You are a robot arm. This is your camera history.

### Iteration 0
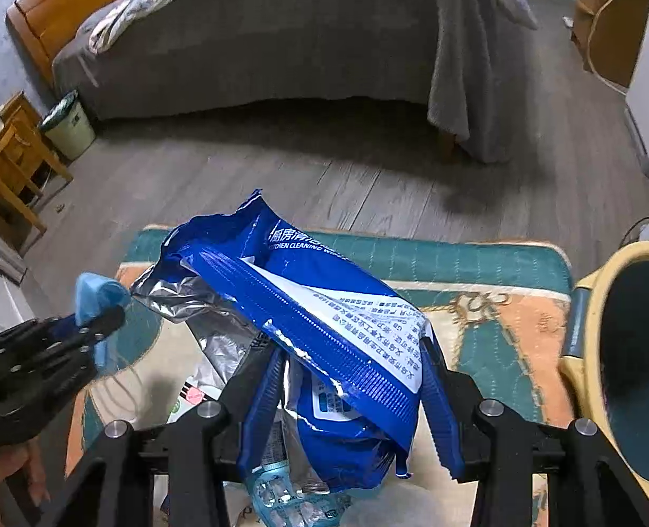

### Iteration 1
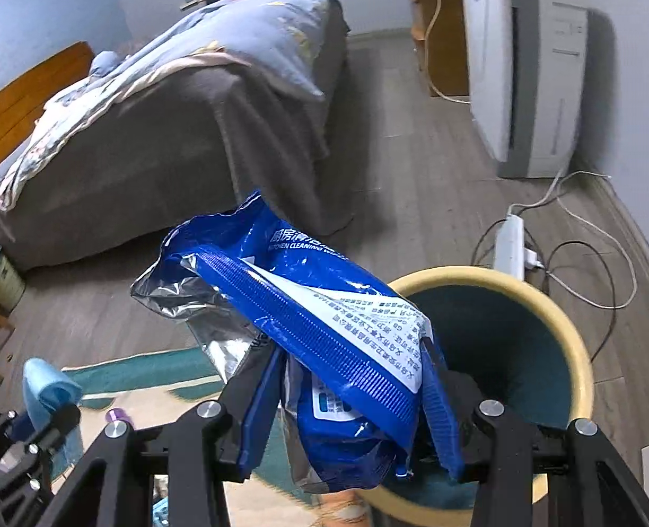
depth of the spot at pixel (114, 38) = 224.2 centimetres
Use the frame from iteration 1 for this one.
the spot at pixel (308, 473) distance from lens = 9.8 centimetres
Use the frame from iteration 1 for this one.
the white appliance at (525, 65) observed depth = 54.1 centimetres
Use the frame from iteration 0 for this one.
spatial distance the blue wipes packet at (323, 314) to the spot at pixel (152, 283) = 9.2 centimetres
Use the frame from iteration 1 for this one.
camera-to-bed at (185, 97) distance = 54.0 centimetres
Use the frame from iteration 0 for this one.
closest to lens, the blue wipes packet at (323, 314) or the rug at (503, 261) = the blue wipes packet
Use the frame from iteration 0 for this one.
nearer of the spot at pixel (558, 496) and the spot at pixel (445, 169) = the spot at pixel (558, 496)
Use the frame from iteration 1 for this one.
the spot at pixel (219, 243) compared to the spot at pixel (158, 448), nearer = the spot at pixel (158, 448)
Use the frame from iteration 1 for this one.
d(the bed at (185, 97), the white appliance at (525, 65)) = 74.1 centimetres
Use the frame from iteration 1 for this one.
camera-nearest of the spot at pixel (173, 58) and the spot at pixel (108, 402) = the spot at pixel (108, 402)
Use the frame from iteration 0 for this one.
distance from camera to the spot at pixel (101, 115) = 116.1 centimetres
